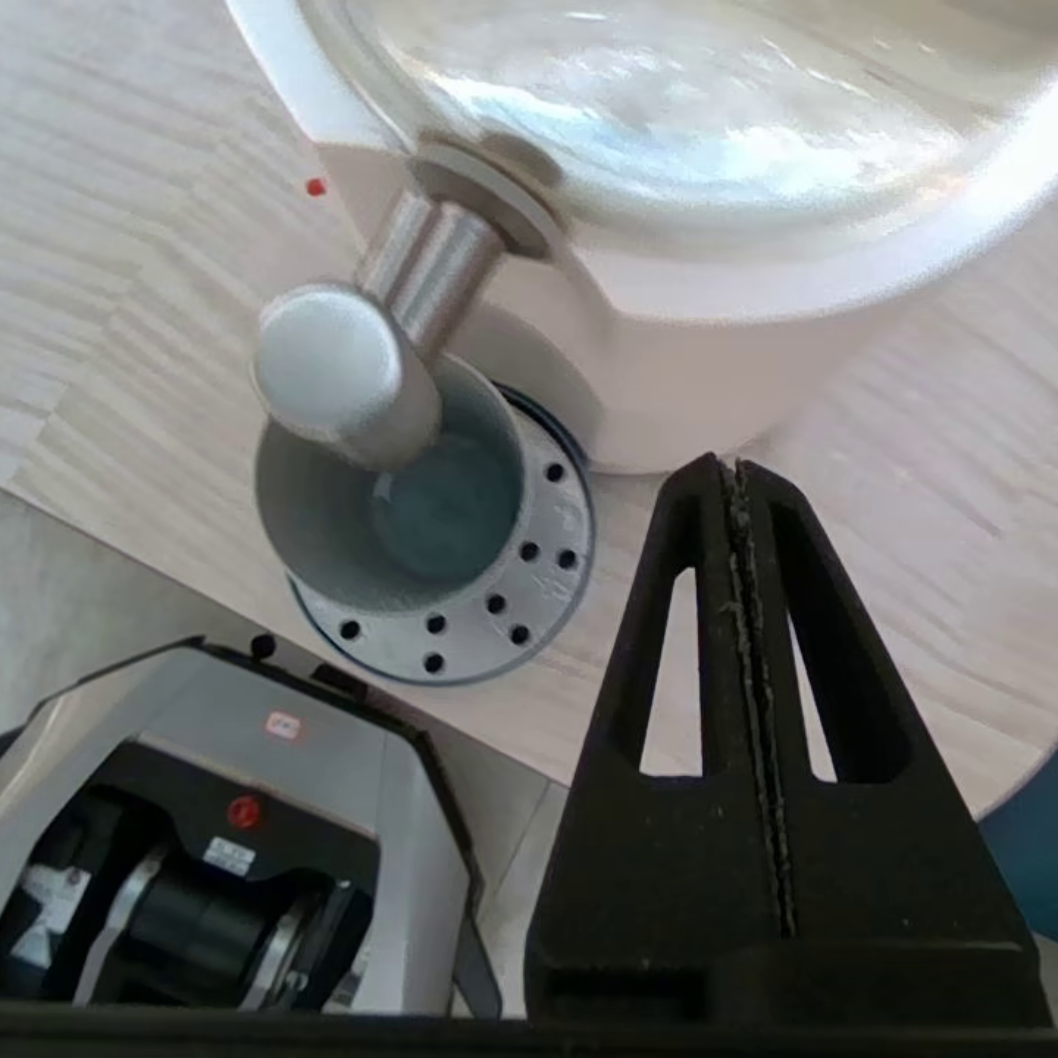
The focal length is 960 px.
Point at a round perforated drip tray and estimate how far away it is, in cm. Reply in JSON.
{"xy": [476, 538], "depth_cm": 25.4}
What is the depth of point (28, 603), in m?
1.15
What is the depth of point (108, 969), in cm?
92.7
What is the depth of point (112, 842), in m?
0.93
